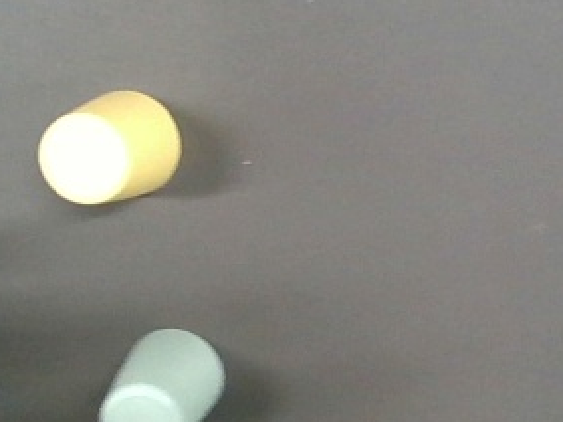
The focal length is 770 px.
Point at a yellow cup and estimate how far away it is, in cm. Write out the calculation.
Pixel: (112, 151)
Edge pixels: (93, 102), (125, 198)
Span in pixels = sqrt((125 - 93)^2 + (198 - 102)^2) = 101 px
Physical span ≈ 6.3 cm
Depth = focal length * physical span / span in pixels = 770 * 6.3 / 101 = 48.0 cm
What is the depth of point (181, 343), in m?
0.573
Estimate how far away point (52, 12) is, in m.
0.531
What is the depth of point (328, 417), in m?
0.602
